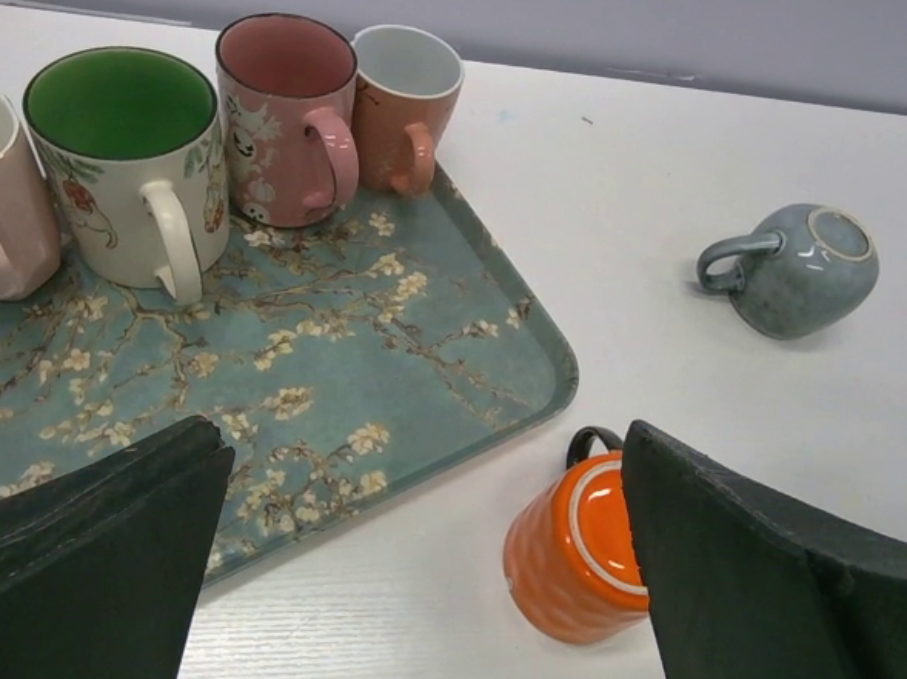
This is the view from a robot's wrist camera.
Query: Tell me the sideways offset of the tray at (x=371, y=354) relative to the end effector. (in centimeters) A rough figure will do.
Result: left: 4 centimeters
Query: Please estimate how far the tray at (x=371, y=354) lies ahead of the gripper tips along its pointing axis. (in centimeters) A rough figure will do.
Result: about 20 centimeters
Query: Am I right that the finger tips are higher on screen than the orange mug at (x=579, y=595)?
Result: yes
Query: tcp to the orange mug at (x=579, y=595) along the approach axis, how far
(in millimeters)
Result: about 36 millimeters
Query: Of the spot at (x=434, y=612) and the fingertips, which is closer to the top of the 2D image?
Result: the fingertips
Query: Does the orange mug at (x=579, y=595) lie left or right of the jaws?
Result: right
